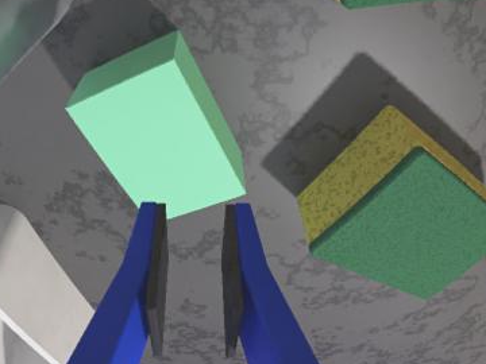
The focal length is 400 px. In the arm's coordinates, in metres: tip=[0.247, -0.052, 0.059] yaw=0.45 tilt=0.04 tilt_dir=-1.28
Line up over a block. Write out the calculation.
Block: pixel (159, 128)
Spot straight below the gripper: (197, 122)
Offset right in the picture ≈ -0.015 m
Offset up in the picture ≈ -0.003 m
Picture right, in the arm's axes = (cos(yaw), sin(yaw)) = (cos(0.45), sin(0.45)) = (0.900, 0.435)
Picture up, in the arm's axes = (-sin(yaw), cos(yaw)) = (-0.435, 0.900)
Move = offset right × picture right + offset up × picture up = -0.015 × (0.900, 0.435) + (-0.003) × (-0.435, 0.900) = (-0.012, -0.009) m
Target = tip + move = (0.247, -0.052) + (-0.012, -0.009) = (0.235, -0.061) m
Distance to move = √((-0.012)² + (-0.009)²) = 0.015 m
Lined up before the move (within 0.02 m)? 0.015 < 0.02, so yes
